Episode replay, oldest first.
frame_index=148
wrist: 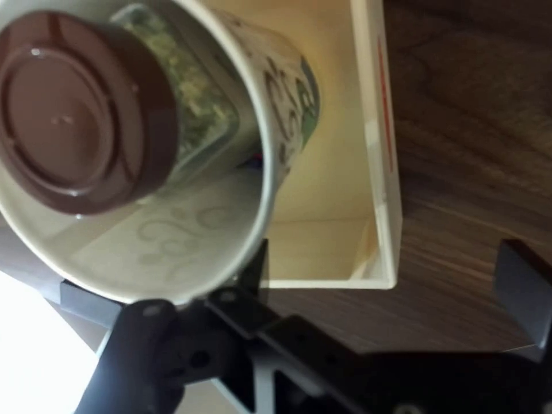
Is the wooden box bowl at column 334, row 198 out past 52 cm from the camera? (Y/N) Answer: N
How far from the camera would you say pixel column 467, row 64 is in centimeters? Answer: ~18.0 cm
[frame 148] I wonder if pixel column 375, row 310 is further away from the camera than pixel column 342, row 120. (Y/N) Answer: Y
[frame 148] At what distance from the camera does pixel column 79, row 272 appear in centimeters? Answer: ~13.5 cm
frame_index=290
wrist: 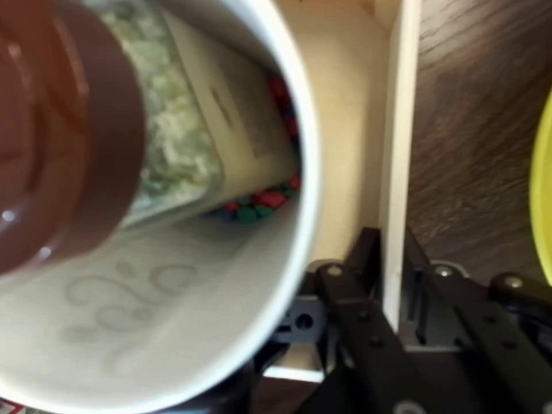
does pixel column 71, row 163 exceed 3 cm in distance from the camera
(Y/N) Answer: Y
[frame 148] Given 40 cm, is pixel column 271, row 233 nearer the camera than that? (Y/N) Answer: Y
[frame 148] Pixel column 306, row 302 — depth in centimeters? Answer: ~26.0 cm
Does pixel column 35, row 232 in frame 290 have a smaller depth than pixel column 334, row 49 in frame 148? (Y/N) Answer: Y
